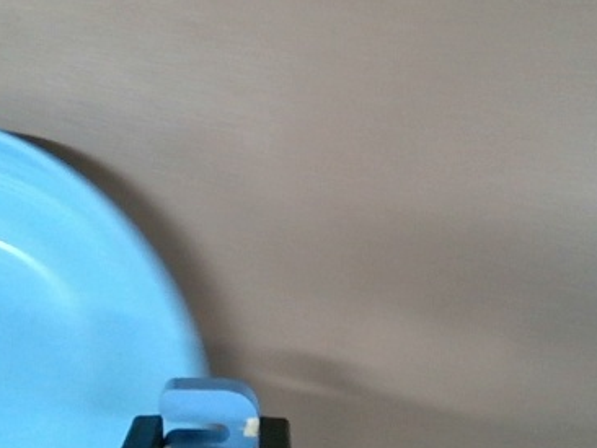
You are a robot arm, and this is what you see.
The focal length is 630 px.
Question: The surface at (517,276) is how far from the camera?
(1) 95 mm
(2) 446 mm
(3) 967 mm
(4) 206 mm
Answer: 4

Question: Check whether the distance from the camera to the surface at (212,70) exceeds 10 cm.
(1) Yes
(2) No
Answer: 1

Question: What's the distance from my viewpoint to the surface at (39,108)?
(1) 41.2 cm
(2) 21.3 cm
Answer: 2

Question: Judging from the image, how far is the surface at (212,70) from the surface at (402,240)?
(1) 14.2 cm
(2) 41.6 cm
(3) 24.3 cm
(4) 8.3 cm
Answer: 4

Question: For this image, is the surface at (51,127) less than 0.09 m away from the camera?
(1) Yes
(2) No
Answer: 2

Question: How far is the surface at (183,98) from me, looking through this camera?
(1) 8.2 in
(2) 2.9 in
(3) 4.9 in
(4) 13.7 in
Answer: 1

